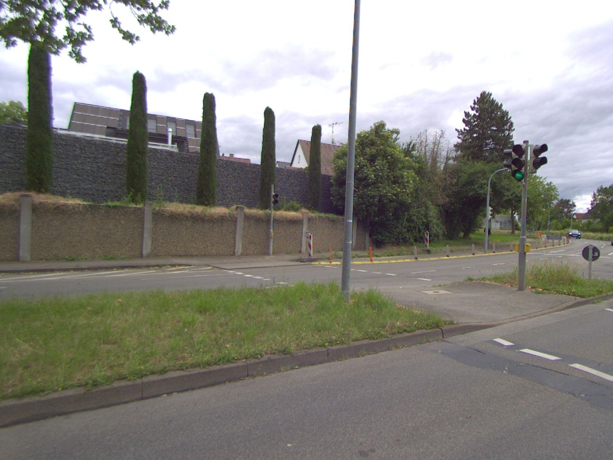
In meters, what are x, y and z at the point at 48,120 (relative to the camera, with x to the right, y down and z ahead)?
(-10.46, -4.29, 16.38)

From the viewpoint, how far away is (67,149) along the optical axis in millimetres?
17753

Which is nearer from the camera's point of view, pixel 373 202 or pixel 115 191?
pixel 115 191

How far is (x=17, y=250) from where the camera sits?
14.4m

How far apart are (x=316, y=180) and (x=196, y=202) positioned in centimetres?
751

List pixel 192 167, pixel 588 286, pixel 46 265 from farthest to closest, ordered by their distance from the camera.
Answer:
pixel 192 167, pixel 46 265, pixel 588 286

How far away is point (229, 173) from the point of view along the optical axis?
2213 centimetres

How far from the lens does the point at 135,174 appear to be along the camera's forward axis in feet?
58.8

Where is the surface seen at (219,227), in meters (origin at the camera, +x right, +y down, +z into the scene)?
(-4.07, -0.11, 18.36)

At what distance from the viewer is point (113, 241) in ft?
52.7

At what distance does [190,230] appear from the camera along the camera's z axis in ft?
57.9

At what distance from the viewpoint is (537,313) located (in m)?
6.83

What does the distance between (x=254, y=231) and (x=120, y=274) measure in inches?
320

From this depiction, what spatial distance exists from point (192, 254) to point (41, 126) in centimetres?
755

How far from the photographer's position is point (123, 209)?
53.0 feet

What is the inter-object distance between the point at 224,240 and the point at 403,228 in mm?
14069

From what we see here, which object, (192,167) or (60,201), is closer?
(60,201)

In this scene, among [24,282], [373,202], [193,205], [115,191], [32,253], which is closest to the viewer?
[24,282]

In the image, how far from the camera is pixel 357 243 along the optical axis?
965 inches

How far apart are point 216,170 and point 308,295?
15.9 m

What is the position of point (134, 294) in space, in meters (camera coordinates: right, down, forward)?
(-3.17, 1.16, 7.30)

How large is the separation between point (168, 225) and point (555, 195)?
69.3 metres
